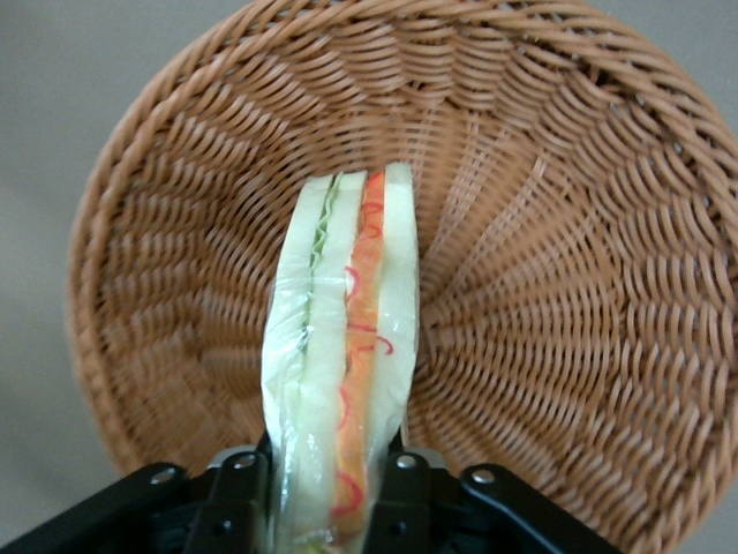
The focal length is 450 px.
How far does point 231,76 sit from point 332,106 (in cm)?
4.7

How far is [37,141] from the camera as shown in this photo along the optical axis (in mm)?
243

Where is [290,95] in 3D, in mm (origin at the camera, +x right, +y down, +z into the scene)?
(-36, -81, 193)

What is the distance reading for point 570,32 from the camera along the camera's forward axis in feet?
0.505

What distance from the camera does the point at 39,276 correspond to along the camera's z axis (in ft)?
0.858

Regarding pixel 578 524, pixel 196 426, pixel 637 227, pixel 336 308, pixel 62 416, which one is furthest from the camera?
pixel 62 416

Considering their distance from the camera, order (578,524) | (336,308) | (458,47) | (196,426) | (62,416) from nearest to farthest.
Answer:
(578,524) → (336,308) → (458,47) → (196,426) → (62,416)

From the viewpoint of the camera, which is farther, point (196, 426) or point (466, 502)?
point (196, 426)

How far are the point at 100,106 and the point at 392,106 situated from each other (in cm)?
15.6

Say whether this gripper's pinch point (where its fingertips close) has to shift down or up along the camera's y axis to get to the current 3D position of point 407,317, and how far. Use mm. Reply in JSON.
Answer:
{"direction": "up", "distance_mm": 41}

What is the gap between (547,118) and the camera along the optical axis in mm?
187

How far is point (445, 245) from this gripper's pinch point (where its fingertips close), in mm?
100

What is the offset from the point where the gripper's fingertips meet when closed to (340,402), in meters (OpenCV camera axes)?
(0.003, -0.019, -0.039)

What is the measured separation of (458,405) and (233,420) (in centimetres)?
12.3

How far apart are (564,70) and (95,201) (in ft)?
0.629

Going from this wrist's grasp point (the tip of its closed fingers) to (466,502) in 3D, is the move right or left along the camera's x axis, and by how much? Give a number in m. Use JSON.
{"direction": "right", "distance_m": 0.035}

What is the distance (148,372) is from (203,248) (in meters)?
0.067

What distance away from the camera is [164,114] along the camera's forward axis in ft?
0.567

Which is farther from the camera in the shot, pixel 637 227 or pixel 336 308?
pixel 637 227

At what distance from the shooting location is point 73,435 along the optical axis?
0.283m

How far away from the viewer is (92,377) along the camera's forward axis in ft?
0.666

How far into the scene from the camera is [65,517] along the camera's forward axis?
0.095m

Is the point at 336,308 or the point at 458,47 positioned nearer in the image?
the point at 336,308

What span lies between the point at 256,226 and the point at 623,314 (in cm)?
18.3

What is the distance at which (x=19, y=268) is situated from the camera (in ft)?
0.859

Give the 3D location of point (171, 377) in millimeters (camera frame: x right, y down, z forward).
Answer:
(-104, 49, 230)

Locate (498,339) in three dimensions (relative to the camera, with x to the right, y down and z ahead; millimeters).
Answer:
(63, 28, 224)
